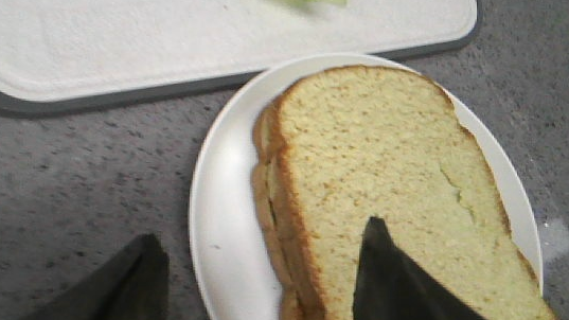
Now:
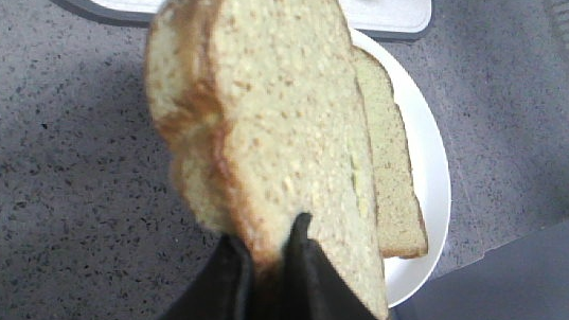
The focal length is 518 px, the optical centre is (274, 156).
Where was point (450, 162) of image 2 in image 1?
[536, 192]
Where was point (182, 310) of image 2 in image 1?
on the gripper
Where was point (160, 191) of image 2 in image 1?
out of view
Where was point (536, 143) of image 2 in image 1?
out of view
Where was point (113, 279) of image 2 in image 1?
out of view
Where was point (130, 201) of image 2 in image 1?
out of view
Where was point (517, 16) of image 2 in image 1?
out of view
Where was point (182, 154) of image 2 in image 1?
moved
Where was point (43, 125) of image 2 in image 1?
out of view
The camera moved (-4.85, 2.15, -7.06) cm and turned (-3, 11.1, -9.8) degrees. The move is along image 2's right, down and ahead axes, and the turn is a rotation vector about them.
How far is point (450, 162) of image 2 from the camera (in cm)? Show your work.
In image 1: (536, 192)
Lens distortion: small
Corrected for the turn = (536, 192) rotated by (3, -11.1, 9.8) degrees = (413, 196)
Shift in x = 413 − 450 = -37 px
Pixels from centre = 413 − 274 = 139 px
Depth = (focal length × move right − pixels from centre × move ahead) ÷ shift = (518 × (-4.85) − 139 × (-7.06)) ÷ (-37) = (-2512.3 − (-981.34)) ÷ (-37) = -1530.96 ÷ (-37) = 41.4 cm
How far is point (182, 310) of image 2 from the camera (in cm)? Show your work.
In image 1: it moves with the camera, so can't triangulate
Depth ≈ 8.0 cm
